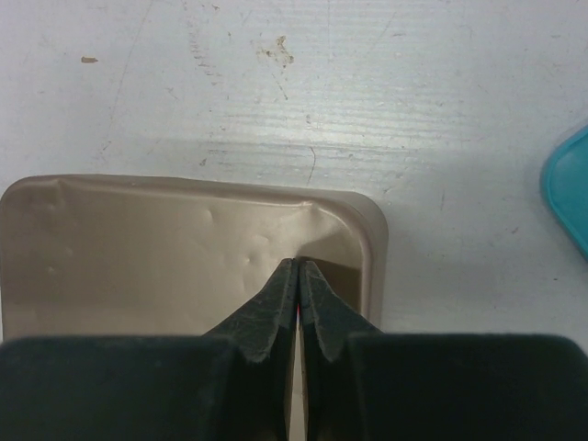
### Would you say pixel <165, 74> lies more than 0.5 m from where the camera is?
no

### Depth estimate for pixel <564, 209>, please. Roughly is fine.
0.17 m

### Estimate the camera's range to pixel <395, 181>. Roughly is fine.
0.20 m

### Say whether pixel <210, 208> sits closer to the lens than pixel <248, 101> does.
yes

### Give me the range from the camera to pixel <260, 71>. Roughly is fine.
0.21 m

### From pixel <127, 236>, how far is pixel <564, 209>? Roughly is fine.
0.19 m

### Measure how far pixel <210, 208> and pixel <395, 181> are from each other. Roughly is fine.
0.09 m

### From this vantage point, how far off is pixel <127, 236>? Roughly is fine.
0.17 m

